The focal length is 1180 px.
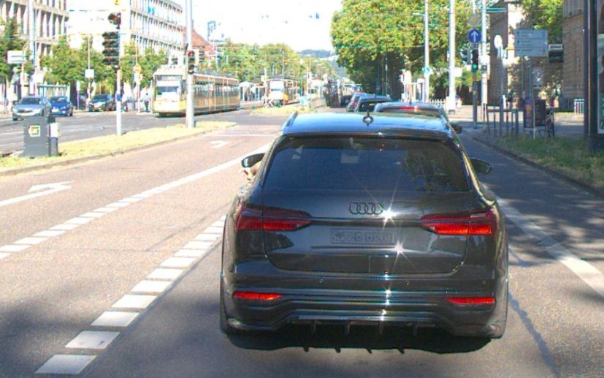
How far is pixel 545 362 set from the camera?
280 inches

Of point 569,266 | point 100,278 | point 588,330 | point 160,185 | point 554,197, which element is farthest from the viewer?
point 160,185

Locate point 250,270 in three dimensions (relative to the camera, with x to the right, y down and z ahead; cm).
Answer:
(-29, 44, 691)

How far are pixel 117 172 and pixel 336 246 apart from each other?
17194 mm

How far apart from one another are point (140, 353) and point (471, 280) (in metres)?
2.09

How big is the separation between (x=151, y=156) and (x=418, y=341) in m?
22.7

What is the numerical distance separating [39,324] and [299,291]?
2201 mm

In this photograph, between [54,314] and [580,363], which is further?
[54,314]

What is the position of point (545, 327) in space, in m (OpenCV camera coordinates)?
(1.71, 0.93, 8.25)

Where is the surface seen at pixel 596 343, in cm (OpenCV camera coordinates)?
(191, 95, 764)

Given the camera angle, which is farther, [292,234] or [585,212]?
[585,212]

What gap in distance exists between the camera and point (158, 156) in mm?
29383

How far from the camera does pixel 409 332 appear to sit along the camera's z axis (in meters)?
7.46

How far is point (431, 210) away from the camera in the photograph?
6770mm

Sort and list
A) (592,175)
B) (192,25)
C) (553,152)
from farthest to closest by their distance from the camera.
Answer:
1. (192,25)
2. (553,152)
3. (592,175)

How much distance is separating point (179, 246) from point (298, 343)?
5761mm

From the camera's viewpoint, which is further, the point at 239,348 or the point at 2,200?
the point at 2,200

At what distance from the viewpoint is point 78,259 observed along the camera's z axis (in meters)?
11.3

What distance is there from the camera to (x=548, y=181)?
22.3 meters

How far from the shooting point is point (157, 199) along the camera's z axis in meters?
17.7

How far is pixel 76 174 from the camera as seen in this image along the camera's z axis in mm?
22972

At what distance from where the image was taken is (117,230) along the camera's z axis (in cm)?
1384

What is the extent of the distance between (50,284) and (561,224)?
7.51 meters
